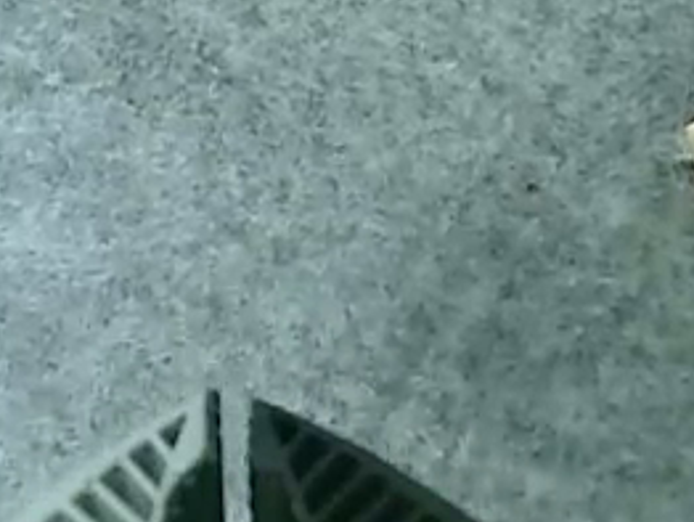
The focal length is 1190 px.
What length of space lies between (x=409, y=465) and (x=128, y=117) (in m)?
0.074

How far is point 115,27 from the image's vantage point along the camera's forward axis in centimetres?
19.7

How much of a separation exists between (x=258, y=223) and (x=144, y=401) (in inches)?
1.37

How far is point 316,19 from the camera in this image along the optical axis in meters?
0.198

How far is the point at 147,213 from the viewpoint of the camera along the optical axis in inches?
7.76

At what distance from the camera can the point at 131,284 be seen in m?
0.197

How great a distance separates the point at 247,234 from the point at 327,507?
90 mm

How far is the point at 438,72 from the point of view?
19.8 centimetres

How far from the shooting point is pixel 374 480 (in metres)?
0.117

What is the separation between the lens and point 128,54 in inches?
7.74

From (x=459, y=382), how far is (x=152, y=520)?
98 mm

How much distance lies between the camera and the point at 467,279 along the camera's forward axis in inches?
7.84

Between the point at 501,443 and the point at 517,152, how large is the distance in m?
0.048

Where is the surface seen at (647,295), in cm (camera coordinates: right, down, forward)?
(5.0, 0.6, 20.0)

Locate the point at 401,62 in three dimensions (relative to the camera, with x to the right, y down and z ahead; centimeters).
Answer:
(0.9, -3.3, 19.8)

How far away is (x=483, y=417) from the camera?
200mm

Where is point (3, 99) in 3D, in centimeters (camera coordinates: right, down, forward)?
(-5.7, -2.7, 19.6)

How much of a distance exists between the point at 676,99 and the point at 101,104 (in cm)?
9.5
